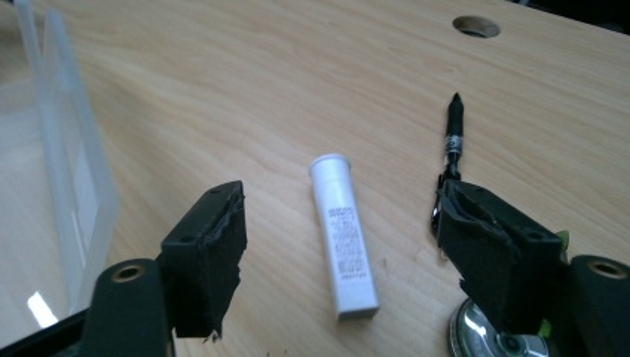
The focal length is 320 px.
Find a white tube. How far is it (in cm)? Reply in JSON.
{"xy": [346, 252], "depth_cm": 15.8}
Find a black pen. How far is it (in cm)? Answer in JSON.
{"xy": [453, 143], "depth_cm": 22.2}
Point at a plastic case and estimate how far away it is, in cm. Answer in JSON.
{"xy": [58, 189], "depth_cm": 20.6}
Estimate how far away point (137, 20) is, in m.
0.346
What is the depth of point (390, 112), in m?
0.256
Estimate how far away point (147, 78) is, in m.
0.282
